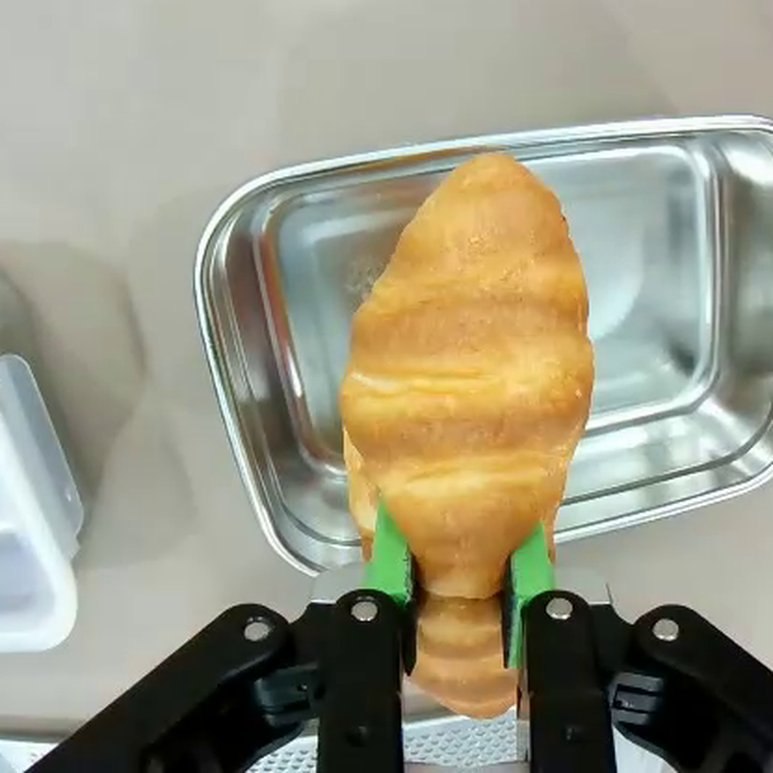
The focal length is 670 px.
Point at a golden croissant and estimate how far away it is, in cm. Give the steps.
Position in the image: (469, 366)
Edge pixels: (342, 412), (575, 450)
Size in pixels = √((575 - 342)² + (450 - 412)²) = 236 px
Real size ≈ 4.6 cm
Distance from the camera = focal length × real size / size in pixels = 670 × 4.6 / 236 = 13.1 cm
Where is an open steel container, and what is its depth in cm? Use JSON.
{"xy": [679, 309], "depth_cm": 24.5}
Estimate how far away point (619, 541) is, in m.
0.285
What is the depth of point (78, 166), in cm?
19.4
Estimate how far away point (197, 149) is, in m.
0.201
